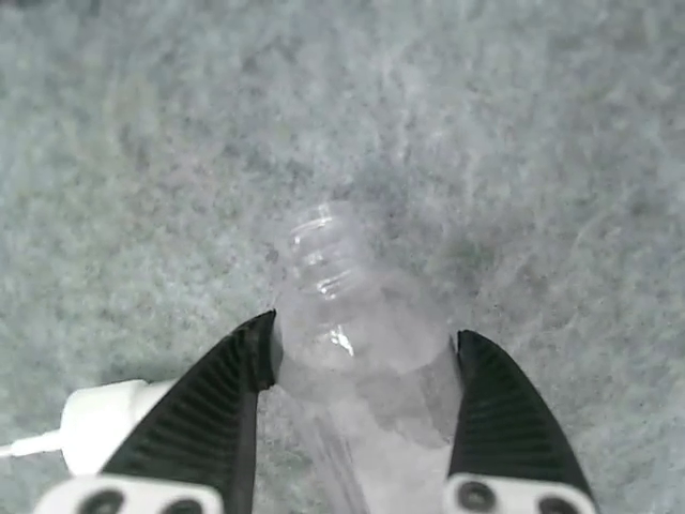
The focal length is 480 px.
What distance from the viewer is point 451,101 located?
12.8 cm

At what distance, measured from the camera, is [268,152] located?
4.98 inches

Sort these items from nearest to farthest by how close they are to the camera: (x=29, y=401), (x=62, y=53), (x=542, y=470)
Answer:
1. (x=542, y=470)
2. (x=62, y=53)
3. (x=29, y=401)

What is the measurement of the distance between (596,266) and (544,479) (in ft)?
0.277

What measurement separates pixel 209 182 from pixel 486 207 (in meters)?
0.076

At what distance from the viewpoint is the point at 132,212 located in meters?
0.128

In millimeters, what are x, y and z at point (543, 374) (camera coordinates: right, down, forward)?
(60, 37, 152)

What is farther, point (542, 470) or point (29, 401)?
point (29, 401)

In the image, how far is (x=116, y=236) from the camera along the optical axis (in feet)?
0.423

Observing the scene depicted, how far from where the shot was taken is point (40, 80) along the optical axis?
11.7 centimetres

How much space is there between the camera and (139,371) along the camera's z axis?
140mm

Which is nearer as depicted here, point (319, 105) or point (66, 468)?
point (319, 105)

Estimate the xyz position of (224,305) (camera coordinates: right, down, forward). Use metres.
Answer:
(-0.036, 0.014, 0.137)

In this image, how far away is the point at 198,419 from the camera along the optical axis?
94 millimetres

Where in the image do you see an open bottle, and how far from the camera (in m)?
(321,257), 0.130 m

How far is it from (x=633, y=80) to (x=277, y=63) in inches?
3.76

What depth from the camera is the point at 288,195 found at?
0.426ft

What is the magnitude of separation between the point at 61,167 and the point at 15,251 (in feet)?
0.087
